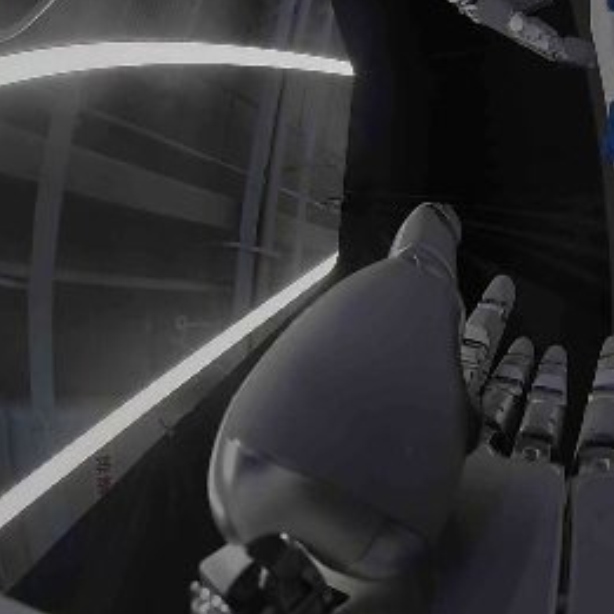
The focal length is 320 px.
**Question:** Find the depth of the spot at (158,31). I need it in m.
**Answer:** 1.816 m

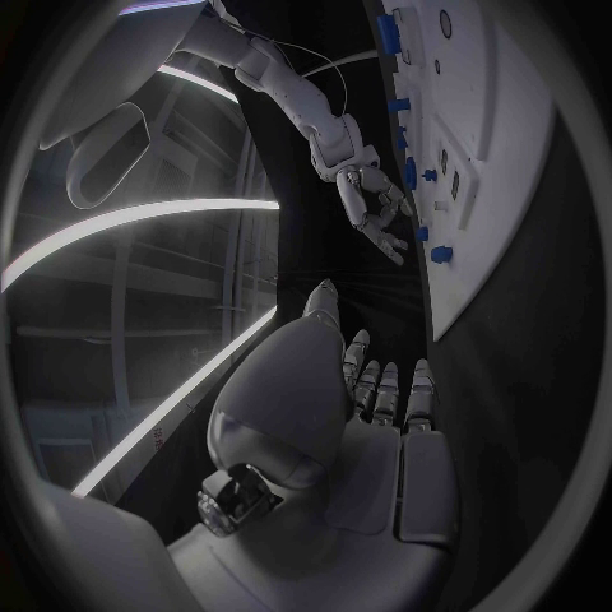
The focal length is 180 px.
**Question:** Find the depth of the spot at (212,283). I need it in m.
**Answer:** 2.149 m

